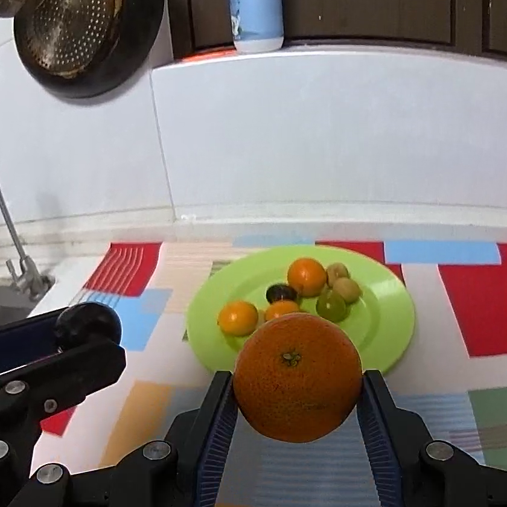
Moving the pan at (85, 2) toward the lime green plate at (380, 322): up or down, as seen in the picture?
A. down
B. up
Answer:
A
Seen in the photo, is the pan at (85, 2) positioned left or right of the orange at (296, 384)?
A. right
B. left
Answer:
B
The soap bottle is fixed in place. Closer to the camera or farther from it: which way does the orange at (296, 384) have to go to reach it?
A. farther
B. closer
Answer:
A
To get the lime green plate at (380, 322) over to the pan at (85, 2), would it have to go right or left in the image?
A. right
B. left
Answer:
B
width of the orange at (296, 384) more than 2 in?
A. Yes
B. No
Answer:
B
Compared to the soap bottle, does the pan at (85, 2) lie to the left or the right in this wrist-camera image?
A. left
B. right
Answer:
A
